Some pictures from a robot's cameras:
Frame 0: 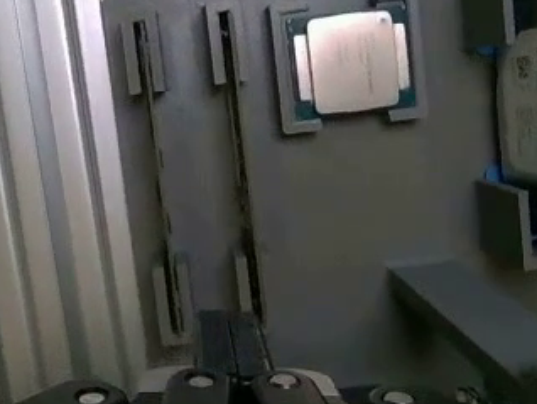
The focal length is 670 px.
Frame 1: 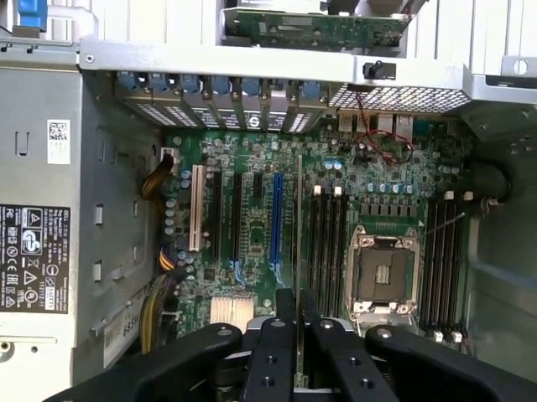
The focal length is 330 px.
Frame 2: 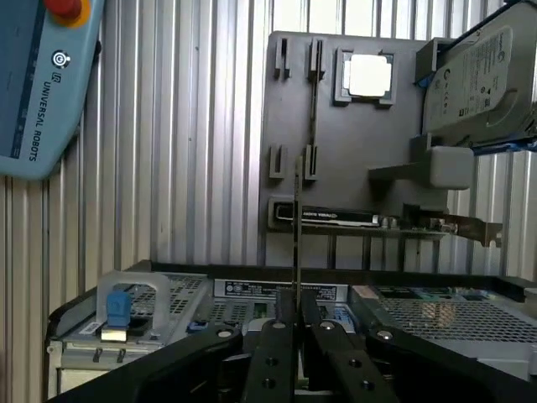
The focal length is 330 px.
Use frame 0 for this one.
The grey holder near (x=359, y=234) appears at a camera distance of 31.9 centimetres.
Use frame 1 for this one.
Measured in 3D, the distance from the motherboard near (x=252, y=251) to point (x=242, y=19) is 22.0 centimetres.
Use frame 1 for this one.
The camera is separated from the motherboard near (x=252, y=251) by 34.3 centimetres.
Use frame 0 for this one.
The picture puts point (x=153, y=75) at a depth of 27.4 centimetres.
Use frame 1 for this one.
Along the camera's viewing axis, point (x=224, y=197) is 34.1 centimetres out.
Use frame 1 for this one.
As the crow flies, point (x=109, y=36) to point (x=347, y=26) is 24.8 centimetres.
